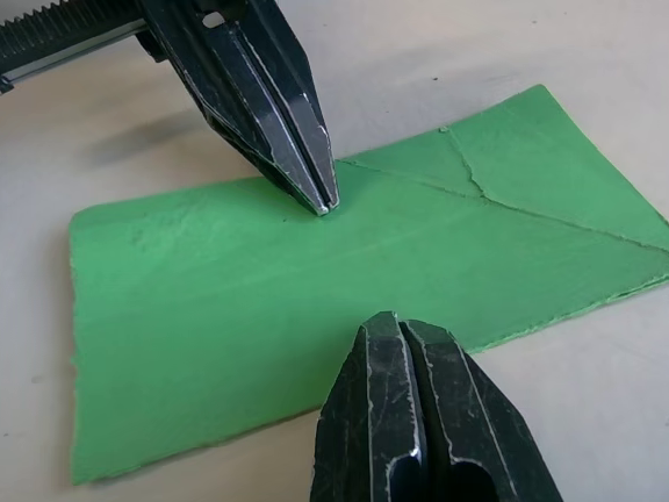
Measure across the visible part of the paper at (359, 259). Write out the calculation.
Real size ≈ 15.0 cm
Edge pixels: (77, 350), (621, 176)
Apparent size = √((621 − 77)² + (350 − 176)²) = 571 px
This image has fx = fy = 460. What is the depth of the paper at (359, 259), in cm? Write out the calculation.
Depth = focal length × real size ÷ apparent size = 460 × 15.0 ÷ 571 = 12.1 cm
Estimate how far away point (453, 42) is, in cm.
17.7
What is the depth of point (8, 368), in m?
0.107
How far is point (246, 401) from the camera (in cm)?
9.8
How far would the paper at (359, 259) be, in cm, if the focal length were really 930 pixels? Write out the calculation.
Depth = focal length × real size ÷ apparent size = 930 × 15.0 ÷ 571 = 24.4 cm
